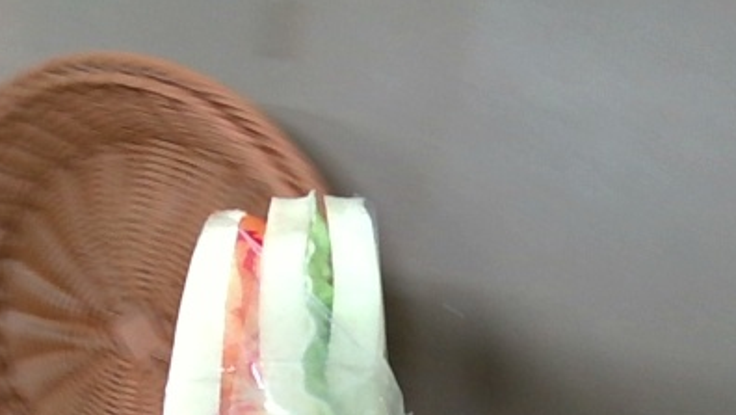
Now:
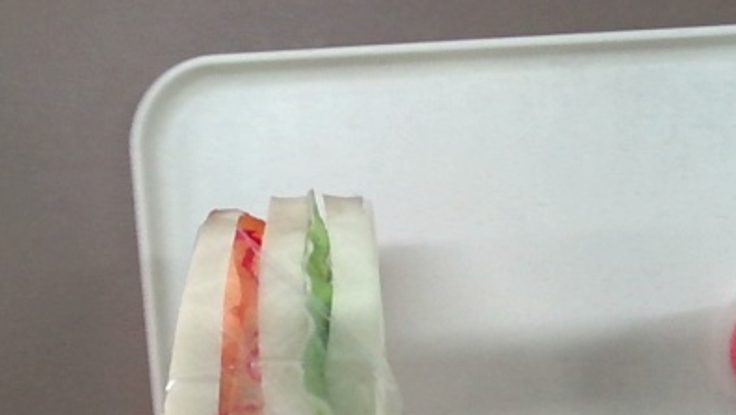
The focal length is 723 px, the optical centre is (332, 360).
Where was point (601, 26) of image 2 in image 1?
out of view
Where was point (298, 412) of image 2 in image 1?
moved
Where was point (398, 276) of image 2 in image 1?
out of view
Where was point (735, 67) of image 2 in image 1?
out of view
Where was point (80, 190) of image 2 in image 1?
out of view
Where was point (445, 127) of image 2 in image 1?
out of view
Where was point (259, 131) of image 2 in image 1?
out of view
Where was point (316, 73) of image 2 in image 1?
out of view
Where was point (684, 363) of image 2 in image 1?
out of view
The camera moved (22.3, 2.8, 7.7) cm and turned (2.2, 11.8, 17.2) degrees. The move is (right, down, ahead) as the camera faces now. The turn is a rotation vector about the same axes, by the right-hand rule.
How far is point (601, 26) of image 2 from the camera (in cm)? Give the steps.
Same point in image 1: out of view, so can't triangulate
Depth by eye ~ 26.7 cm
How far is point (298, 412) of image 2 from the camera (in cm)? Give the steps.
Same point in image 1: it moved, so can't triangulate
Depth by eye ~ 14.2 cm
